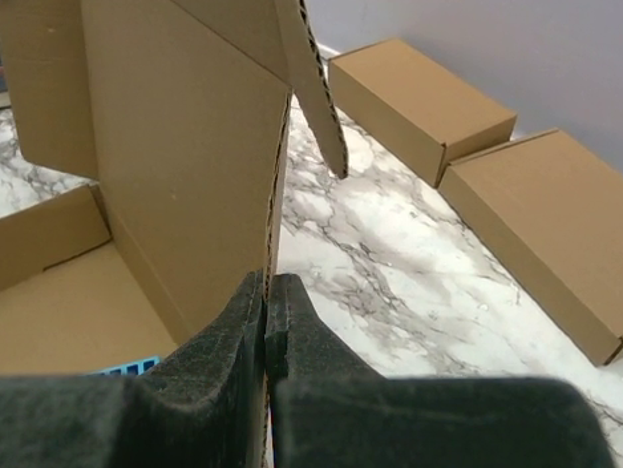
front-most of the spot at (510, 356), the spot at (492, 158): The spot at (510, 356)
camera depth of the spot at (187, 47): 19.5 cm
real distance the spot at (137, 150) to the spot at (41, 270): 18.7 cm
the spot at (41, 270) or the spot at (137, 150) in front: The spot at (137, 150)
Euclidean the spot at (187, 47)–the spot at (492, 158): 35.1 cm
